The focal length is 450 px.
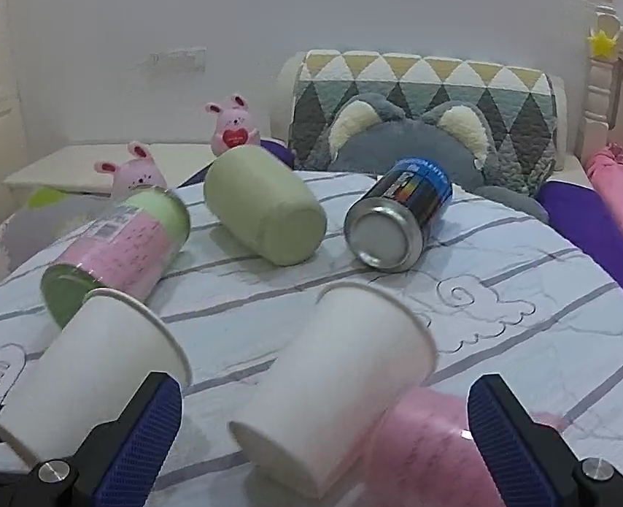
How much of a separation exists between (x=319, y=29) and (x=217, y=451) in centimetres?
121.6

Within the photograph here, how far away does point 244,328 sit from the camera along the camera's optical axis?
295 millimetres

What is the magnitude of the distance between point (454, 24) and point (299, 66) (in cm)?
43.5

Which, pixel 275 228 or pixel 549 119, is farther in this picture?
pixel 549 119

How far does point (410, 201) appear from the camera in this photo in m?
0.331

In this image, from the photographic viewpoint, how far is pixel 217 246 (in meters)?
0.390

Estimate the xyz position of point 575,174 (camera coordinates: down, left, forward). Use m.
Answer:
(-0.191, -0.629, 0.933)

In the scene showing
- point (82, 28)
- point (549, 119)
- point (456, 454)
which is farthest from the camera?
point (82, 28)

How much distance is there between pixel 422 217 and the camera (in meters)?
0.330

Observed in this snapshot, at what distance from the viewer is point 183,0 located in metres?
1.238

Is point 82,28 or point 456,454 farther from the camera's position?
point 82,28

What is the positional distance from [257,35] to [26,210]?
0.873m

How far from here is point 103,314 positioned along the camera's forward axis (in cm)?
19.0

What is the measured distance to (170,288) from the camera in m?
0.334

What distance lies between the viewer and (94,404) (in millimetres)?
166

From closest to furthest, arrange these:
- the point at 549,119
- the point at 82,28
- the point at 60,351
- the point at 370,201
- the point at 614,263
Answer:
the point at 60,351 < the point at 370,201 < the point at 614,263 < the point at 549,119 < the point at 82,28

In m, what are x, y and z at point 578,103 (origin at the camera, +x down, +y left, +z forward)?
(-0.417, -0.728, 1.033)

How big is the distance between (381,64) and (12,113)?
64.42 inches

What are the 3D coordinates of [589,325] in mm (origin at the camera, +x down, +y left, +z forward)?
(51, -199, 275)

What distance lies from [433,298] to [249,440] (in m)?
0.184

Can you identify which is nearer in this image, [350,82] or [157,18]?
[350,82]

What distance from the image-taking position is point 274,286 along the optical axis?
0.338m

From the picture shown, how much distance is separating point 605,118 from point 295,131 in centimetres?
84.2
